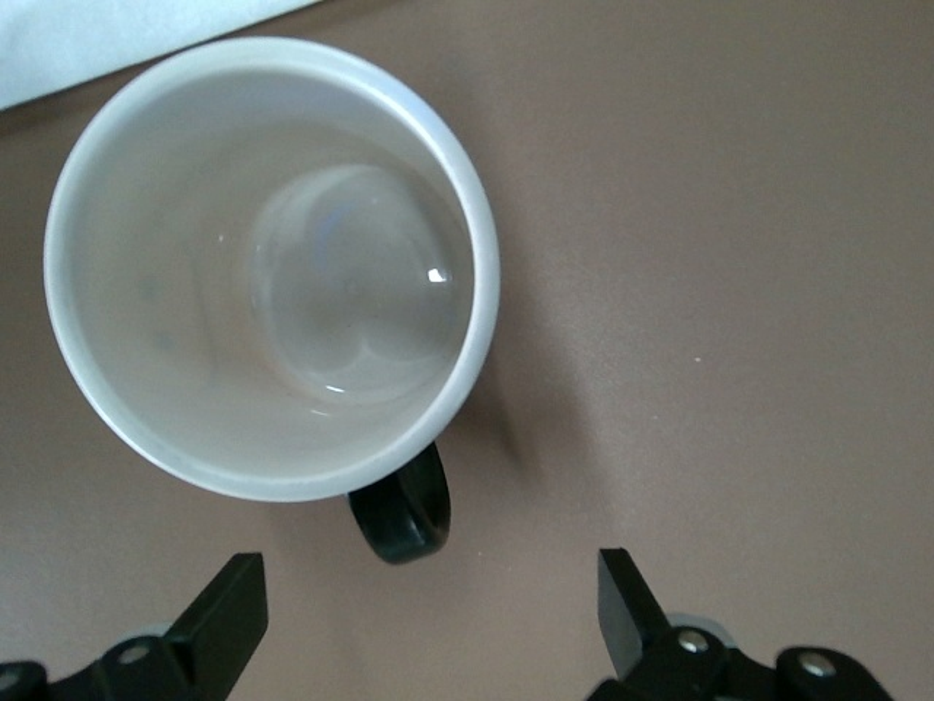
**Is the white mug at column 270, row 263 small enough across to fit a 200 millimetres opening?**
Yes

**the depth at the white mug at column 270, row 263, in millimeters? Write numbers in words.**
Two hundred one millimetres

